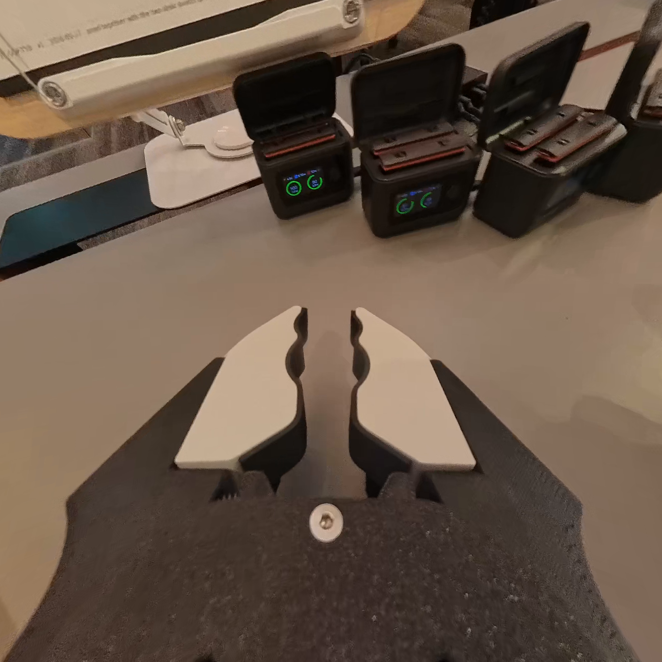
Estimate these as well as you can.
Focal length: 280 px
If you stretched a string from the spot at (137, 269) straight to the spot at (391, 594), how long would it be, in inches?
11.1 in
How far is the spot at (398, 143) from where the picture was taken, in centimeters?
The spot at (398, 143) sits about 18.8 cm away.
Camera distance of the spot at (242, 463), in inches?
Estimated at 2.5 in.
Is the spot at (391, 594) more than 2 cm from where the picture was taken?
Yes
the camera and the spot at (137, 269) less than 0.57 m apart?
Yes
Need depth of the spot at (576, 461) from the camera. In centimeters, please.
Looks like 13.4 cm.
